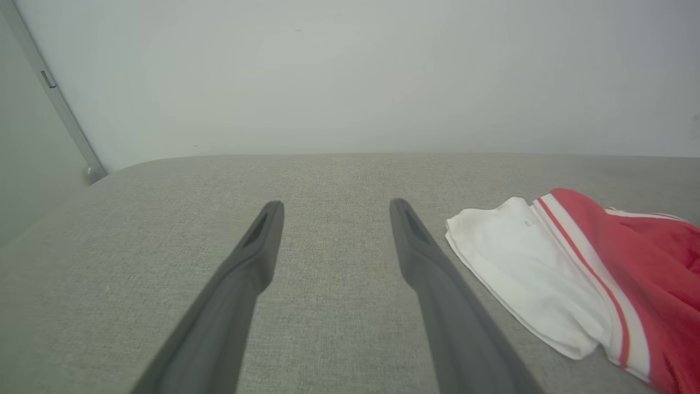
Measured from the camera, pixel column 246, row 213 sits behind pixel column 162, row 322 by 3.8 inches.
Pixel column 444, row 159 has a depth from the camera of 15.2 inches.
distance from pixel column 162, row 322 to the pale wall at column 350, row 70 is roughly 19.0 inches
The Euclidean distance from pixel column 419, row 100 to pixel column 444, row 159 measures 8.2 inches.
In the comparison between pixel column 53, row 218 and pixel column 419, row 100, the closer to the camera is pixel column 53, row 218.
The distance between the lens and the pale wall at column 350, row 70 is 20.3 inches.
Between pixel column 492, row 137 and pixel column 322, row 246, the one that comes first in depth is pixel column 322, row 246.
